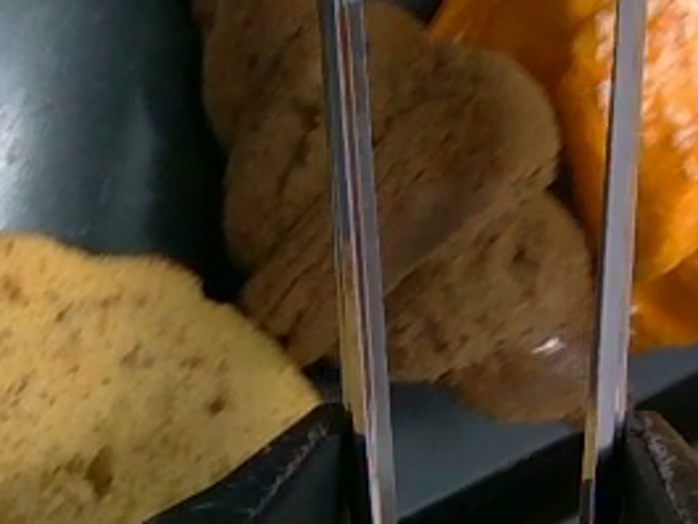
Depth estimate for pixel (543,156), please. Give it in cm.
19.2 cm
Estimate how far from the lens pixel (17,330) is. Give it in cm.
17.9 cm
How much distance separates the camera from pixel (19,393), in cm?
17.9 cm
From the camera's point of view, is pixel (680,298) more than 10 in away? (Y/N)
N
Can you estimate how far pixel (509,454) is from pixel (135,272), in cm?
11.5 cm
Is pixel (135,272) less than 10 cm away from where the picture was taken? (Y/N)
N
